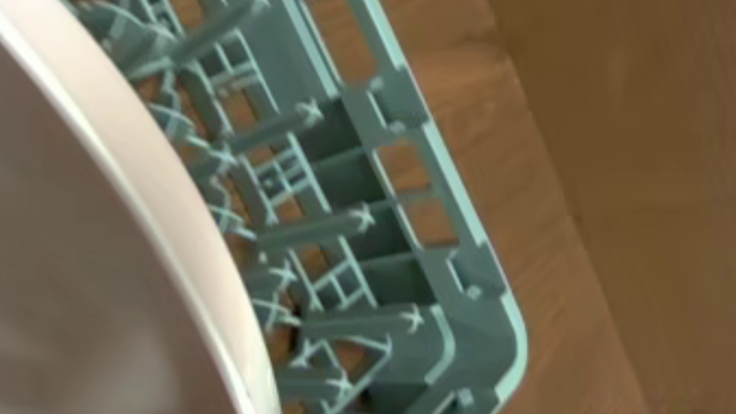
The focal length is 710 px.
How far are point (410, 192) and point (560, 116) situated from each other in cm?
25.1

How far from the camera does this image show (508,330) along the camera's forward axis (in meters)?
0.365

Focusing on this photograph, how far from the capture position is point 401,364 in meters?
0.387

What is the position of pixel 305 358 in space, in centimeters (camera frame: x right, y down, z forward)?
(-3.4, 8.0, 37.2)

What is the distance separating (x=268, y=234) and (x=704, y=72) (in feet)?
1.067

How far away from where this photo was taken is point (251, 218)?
372mm

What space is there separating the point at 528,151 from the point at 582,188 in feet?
0.181

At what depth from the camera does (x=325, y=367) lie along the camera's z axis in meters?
0.377

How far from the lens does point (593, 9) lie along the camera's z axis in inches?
20.80

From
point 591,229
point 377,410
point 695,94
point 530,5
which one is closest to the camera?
point 377,410

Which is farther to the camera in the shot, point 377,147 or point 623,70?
point 623,70

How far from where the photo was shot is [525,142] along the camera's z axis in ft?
1.889

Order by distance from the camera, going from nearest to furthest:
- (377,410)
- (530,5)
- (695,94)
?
(377,410), (695,94), (530,5)

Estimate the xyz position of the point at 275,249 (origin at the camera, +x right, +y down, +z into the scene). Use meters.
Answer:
(-0.049, 0.022, 0.368)

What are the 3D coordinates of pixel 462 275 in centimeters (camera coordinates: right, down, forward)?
(4.7, 3.5, 37.2)

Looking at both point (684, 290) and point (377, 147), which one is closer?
point (377, 147)

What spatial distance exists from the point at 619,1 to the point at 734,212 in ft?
0.556

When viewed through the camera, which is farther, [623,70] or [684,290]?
[684,290]

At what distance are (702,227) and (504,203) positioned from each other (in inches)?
5.64

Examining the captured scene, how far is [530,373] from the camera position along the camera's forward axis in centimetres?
53.1

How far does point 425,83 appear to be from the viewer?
501 millimetres

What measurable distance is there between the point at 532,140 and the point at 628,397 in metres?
0.234

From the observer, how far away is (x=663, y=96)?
527 millimetres
